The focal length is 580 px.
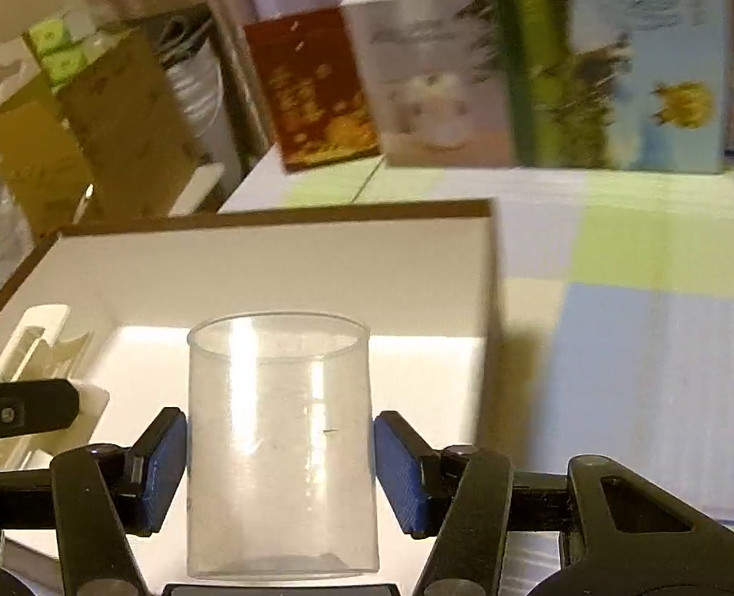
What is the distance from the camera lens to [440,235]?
348 millimetres

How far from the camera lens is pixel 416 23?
46.8cm

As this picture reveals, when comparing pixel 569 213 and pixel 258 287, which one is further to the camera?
pixel 569 213

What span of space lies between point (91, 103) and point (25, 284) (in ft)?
2.59

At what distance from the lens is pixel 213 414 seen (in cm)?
12.3

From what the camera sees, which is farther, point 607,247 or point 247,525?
point 607,247

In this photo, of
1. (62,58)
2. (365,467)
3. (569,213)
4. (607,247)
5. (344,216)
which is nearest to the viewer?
(365,467)

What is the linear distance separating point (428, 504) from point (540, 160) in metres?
0.49

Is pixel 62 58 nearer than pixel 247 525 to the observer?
No

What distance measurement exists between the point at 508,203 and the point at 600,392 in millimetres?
211

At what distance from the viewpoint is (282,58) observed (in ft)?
1.75

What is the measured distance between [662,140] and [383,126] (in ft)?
0.87

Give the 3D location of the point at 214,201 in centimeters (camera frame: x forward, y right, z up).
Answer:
(141.5, -37.2, 23.7)

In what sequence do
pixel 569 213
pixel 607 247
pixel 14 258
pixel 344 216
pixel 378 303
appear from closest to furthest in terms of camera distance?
pixel 344 216, pixel 378 303, pixel 607 247, pixel 569 213, pixel 14 258

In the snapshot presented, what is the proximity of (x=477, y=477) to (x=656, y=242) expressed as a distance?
414 mm

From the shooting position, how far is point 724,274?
0.39 metres

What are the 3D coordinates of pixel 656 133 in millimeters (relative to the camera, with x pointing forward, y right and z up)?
(467, 261, 141)

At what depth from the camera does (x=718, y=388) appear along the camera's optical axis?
0.33 m

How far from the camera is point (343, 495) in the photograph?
0.12 metres

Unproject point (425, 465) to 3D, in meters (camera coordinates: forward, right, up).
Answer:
(0.103, 0.011, -0.030)

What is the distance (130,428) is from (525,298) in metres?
0.31

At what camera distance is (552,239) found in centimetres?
46.5

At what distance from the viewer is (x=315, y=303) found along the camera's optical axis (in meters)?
0.41
